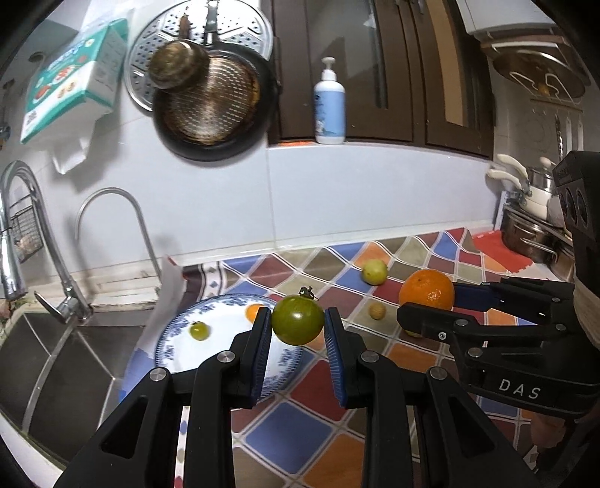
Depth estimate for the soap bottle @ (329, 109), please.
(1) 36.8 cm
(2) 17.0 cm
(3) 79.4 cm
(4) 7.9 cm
1
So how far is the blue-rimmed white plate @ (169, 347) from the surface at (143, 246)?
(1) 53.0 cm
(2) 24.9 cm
2
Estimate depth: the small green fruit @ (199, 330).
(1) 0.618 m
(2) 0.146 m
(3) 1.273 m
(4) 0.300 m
4
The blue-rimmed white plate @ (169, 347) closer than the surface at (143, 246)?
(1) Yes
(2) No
1
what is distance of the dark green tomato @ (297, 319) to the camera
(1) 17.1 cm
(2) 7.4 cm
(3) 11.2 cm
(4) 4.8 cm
3
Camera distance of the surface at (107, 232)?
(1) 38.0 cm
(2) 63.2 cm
1
